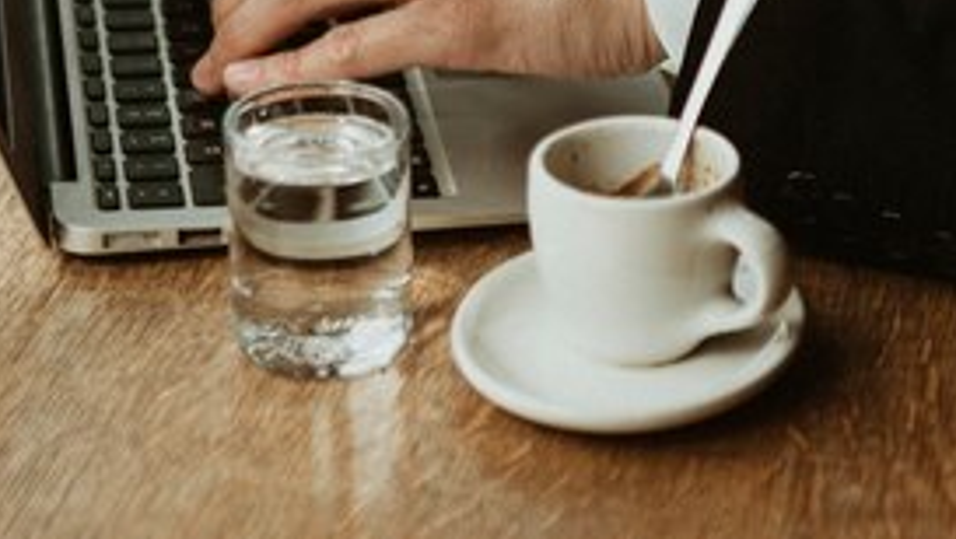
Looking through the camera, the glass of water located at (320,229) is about 4.5 ft away.
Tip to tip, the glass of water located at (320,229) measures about 0.3 ft.
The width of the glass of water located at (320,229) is 0.2 ft.
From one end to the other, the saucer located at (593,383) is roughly 0.3 ft.
